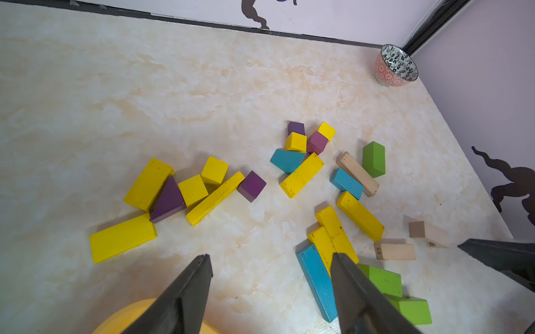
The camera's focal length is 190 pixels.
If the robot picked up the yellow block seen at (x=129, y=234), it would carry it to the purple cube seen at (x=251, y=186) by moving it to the right in the frame.
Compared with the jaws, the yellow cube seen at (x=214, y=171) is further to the left in the image.
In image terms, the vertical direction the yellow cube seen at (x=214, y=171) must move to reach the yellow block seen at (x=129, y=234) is down.
